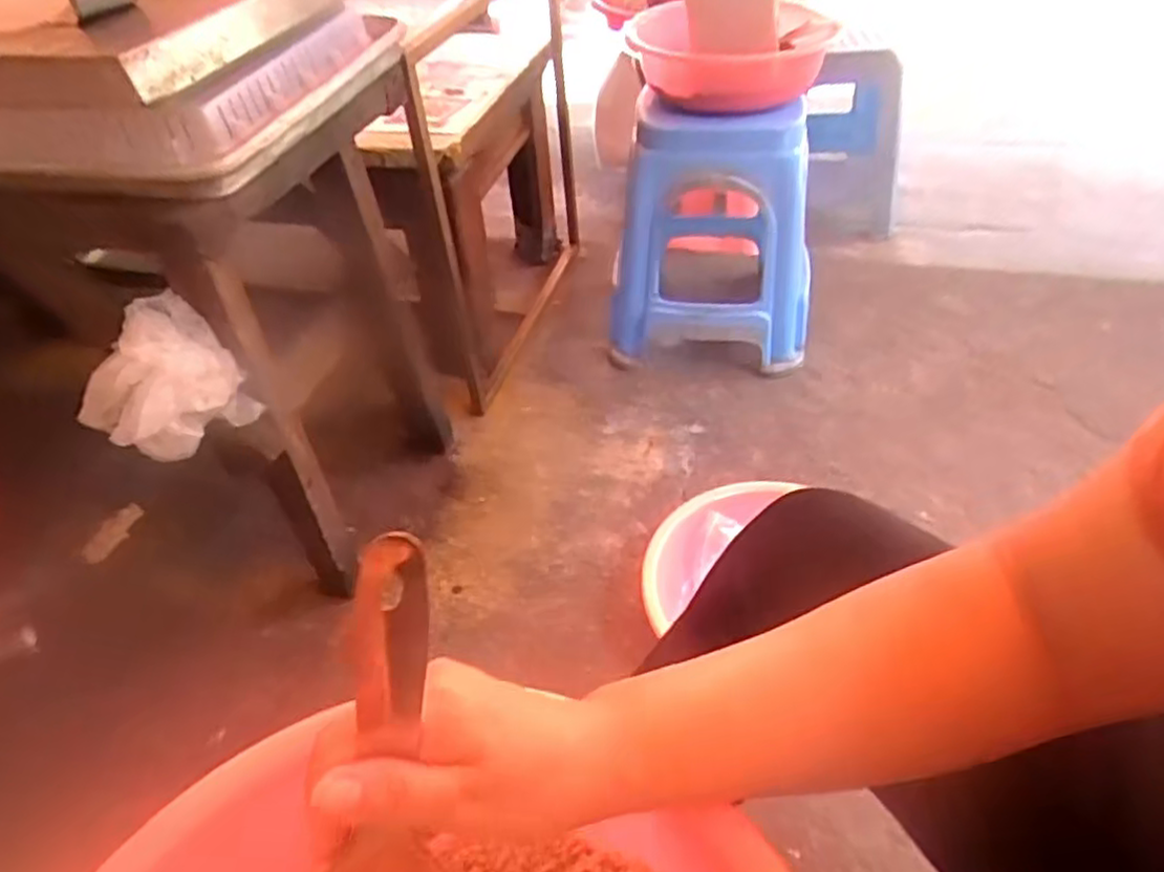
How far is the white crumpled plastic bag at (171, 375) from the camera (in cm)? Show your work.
Endpoints: (138, 297), (238, 427)
True size: about 16.4 cm
Size in pixels = sqrt((238 - 138)^2 + (427 - 297)^2) = 164 px
Focal length: about 760 px
Depth = focal length * true size / size in pixels = 760 * 16.4 / 164 = 76.0 cm
